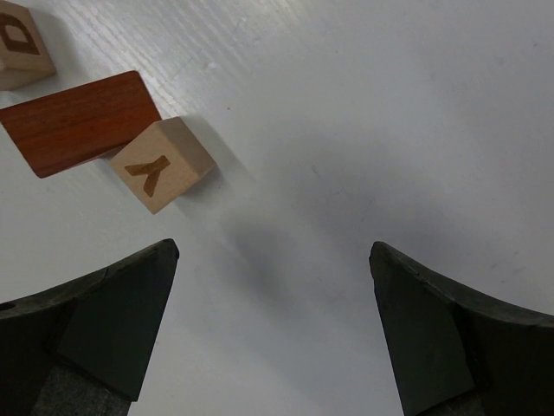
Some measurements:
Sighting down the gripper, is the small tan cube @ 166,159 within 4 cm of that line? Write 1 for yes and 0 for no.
0

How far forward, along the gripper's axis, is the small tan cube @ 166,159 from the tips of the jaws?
approximately 26 mm

